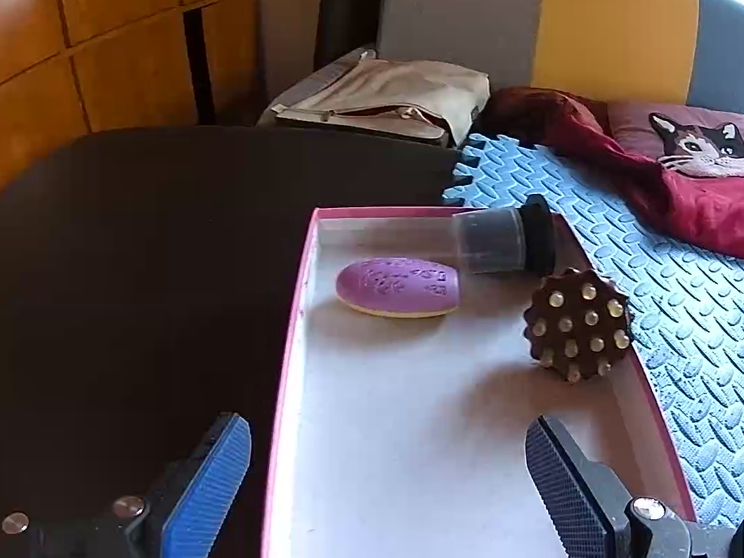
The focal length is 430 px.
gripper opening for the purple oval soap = 0.037 m.
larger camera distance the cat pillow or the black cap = The cat pillow.
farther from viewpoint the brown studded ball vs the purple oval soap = The purple oval soap.
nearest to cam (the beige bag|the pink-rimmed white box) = The pink-rimmed white box.
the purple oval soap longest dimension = 0.074 m.
